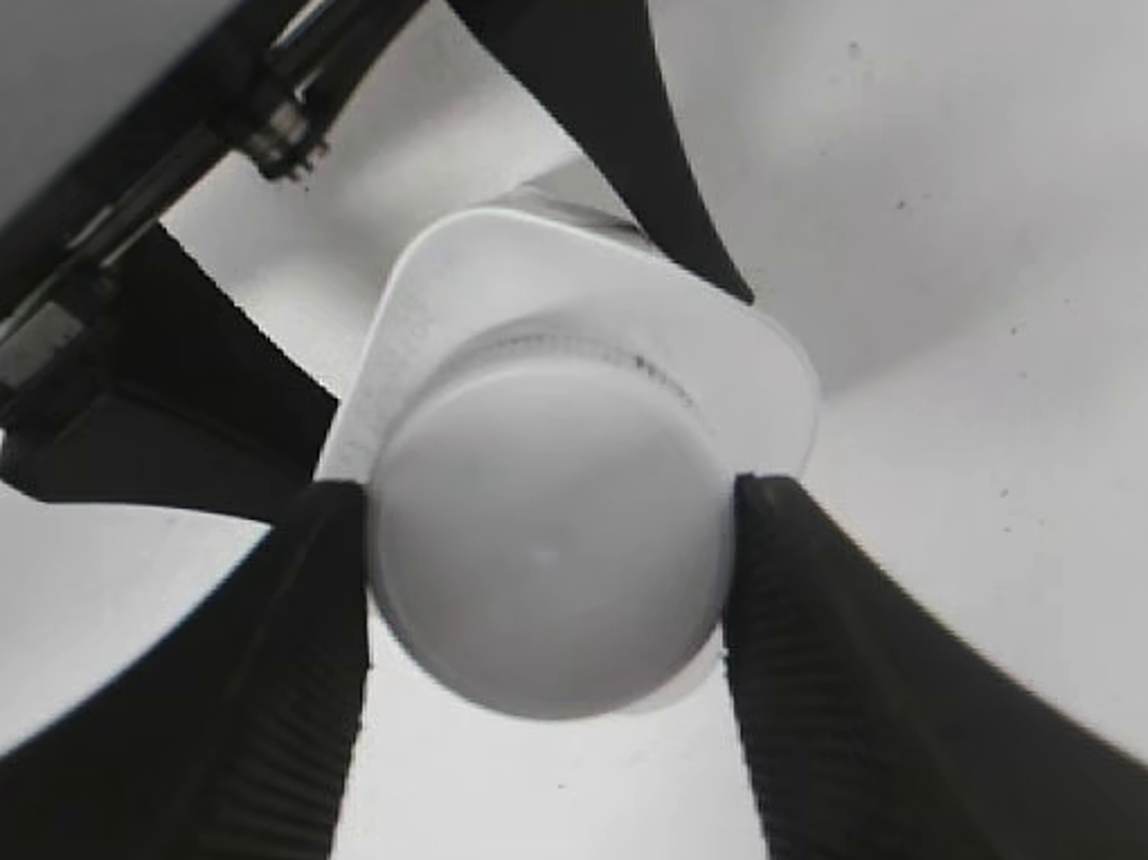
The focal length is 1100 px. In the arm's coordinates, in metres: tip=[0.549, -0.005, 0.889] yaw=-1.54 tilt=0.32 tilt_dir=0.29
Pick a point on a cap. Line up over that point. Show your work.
Cap: at (545, 550)
Going straight down, the gripper lands at: (552, 562)
Offset right in the image ≈ 0.000 m
Offset up in the image ≈ 0.003 m
Image right, in the arm's axes = (cos(yaw), sin(yaw)) = (cos(-1.54), sin(-1.54)) = (0.031, -1.000)
Image up, in the arm's axes = (-sin(yaw), cos(yaw)) = (1.000, 0.031)
Move = offset right × image right + offset up × image up = 0.000 × (0.031, -1.000) + 0.003 × (1.000, 0.031) = (0.003, 0.000) m
Goal = tip + move = (0.549, -0.005) + (0.003, 0.000) = (0.552, -0.005) m
Distance to move = √(0.003² + 0.000²) = 0.003 m
Lined up before moving (within 0.02 m)? 0.003 < 0.02, so yes
